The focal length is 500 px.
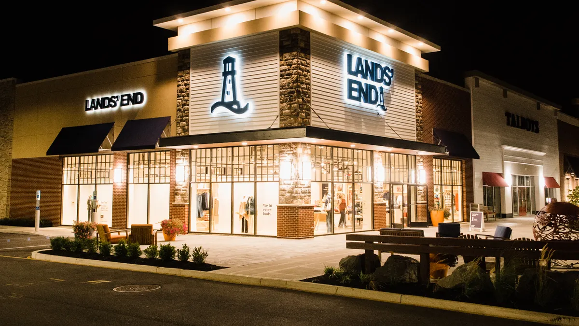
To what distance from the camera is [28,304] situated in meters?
8.47

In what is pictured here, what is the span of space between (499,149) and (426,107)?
1009cm

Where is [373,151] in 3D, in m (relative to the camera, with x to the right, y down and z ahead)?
(4.06, -0.54, 24.27)

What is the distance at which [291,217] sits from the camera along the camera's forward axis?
20000 millimetres

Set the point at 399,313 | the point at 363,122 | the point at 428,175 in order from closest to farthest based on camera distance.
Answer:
the point at 399,313, the point at 363,122, the point at 428,175

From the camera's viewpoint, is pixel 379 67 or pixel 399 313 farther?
pixel 379 67

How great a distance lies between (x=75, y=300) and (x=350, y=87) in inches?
628

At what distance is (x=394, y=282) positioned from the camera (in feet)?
31.3

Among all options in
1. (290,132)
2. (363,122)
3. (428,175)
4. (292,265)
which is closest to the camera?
(292,265)

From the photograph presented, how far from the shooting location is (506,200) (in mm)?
35625

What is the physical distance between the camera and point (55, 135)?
97.1ft

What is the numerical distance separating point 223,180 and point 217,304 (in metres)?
13.8

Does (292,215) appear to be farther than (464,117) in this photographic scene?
No

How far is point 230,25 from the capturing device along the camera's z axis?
2172 centimetres

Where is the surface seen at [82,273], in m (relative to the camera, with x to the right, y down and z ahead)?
(-5.01, 2.68, 12.12)

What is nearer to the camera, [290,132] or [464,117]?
[290,132]

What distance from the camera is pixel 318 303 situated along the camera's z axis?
8.84m

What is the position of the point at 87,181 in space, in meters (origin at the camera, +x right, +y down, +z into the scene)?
(-11.30, 1.05, 28.02)

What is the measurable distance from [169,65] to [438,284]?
1901 centimetres

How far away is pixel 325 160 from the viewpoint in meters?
21.5

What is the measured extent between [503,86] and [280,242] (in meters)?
24.8

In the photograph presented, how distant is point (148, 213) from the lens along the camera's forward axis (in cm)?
2509

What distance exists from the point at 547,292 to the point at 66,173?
27202 mm
